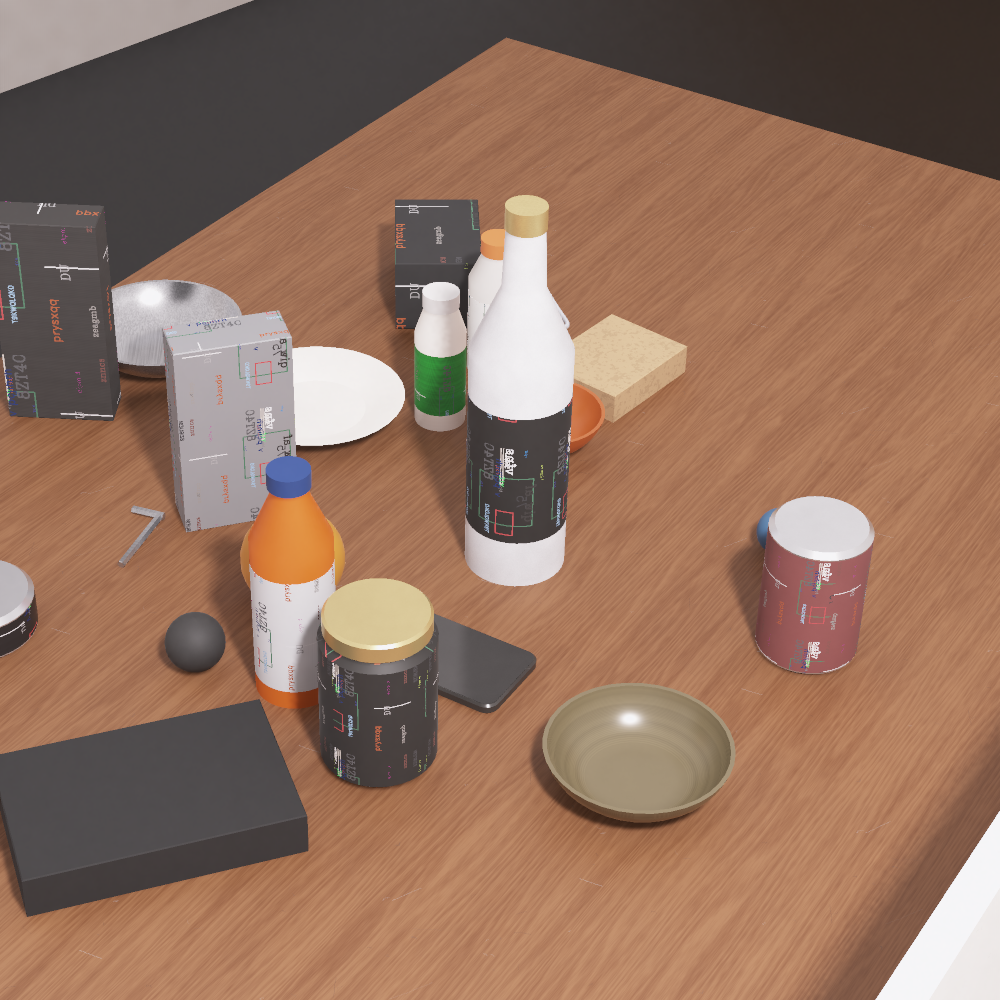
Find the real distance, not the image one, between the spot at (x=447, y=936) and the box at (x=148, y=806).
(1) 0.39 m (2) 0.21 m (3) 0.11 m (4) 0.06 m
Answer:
2
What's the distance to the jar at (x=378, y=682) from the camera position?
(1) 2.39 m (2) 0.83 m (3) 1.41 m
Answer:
3
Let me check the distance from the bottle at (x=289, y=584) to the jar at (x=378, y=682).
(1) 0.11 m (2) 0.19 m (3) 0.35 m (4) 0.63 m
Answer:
1
